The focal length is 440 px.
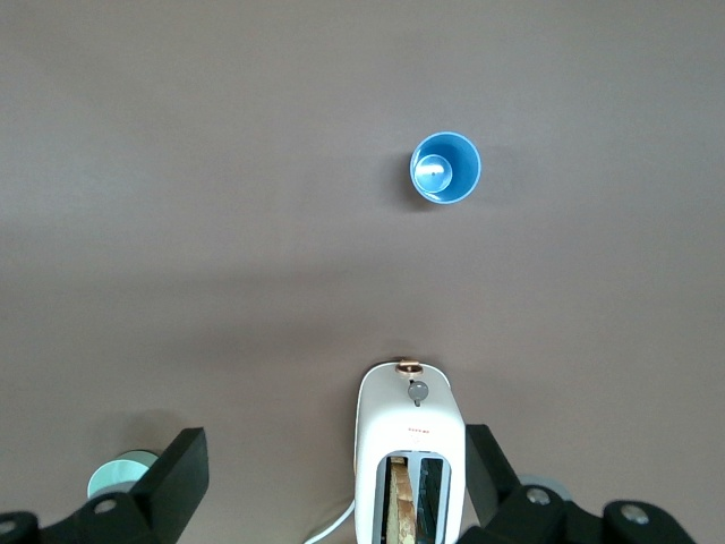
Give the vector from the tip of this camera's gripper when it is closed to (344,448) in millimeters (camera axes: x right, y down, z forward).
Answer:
(-22, 219, 535)

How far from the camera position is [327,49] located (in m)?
0.598

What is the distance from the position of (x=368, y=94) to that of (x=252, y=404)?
1.628 feet

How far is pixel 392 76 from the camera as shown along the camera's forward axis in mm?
603

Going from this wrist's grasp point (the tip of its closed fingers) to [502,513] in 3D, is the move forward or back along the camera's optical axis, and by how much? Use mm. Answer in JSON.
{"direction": "back", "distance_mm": 64}

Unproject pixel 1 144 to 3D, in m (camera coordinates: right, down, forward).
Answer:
(-0.523, -0.186, 0.625)

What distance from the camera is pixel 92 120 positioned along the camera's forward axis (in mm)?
618

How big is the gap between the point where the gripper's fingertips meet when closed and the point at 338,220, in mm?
494

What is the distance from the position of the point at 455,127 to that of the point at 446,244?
0.165 m

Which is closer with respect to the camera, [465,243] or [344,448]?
[465,243]

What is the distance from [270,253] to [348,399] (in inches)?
10.09

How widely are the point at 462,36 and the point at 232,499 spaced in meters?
0.788

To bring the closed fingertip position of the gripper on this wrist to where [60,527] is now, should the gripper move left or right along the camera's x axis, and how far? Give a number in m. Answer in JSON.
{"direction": "left", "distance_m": 0.063}

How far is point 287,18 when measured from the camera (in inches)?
23.30

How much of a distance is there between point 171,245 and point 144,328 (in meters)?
0.138

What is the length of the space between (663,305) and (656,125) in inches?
10.32

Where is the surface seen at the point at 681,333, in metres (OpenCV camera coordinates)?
(0.479, 0.091, 0.658)

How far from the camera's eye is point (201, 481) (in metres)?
0.143

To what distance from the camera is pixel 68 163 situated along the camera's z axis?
629 mm

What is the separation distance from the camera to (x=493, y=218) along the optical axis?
634 millimetres

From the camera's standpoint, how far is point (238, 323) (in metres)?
0.666

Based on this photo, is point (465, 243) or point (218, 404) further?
point (218, 404)

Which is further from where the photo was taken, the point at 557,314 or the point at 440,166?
the point at 557,314

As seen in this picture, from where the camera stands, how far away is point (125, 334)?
0.672 m

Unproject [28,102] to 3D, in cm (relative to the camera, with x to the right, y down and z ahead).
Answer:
(-47.6, -24.2, 61.5)
